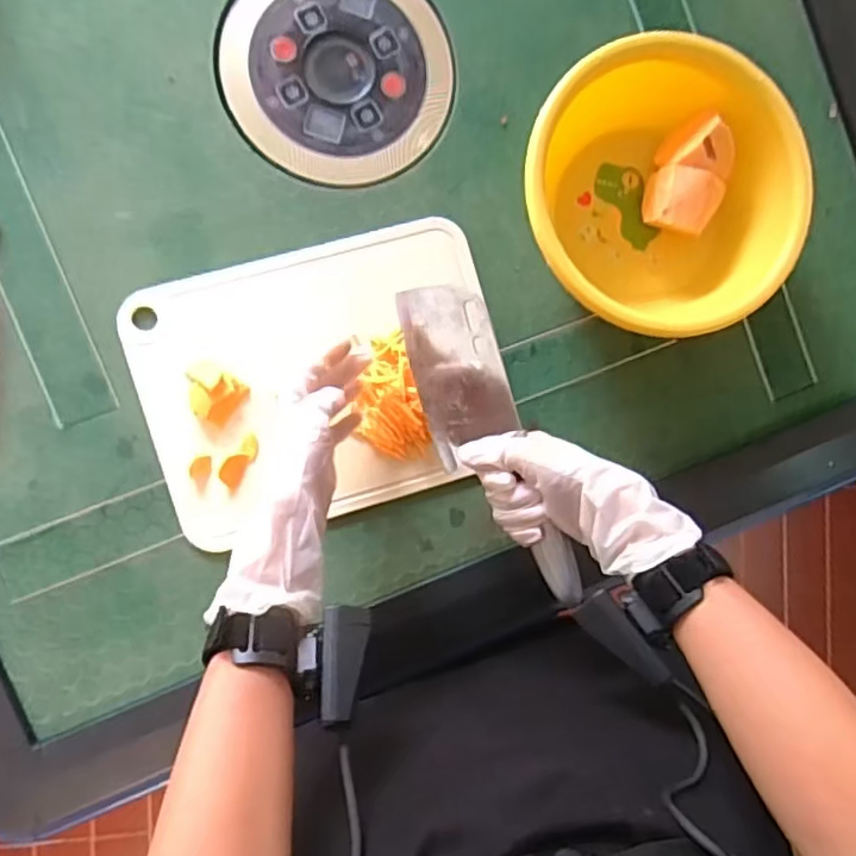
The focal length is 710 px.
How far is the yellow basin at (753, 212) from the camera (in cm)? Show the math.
Edges: (664, 30), (664, 339)
True size ≈ 25.3 cm
Size in pixels = 339 − 30 = 309 px
Depth = focal length × true size / size in pixels = 710 × 25.3 / 309 = 58.1 cm
